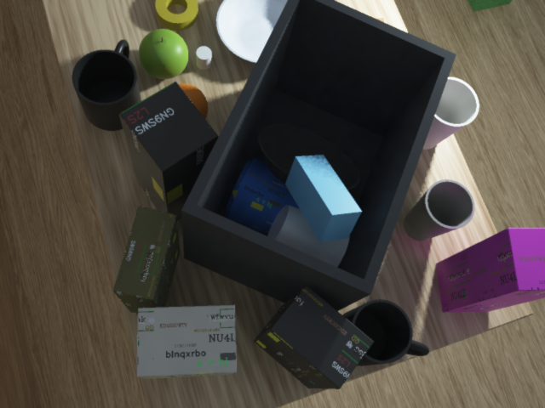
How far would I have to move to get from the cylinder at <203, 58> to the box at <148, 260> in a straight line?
364 millimeters or so.
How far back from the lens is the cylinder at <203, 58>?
About 814 millimeters.
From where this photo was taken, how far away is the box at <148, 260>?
569 millimeters, roughly.
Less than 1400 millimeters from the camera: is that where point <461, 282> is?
yes
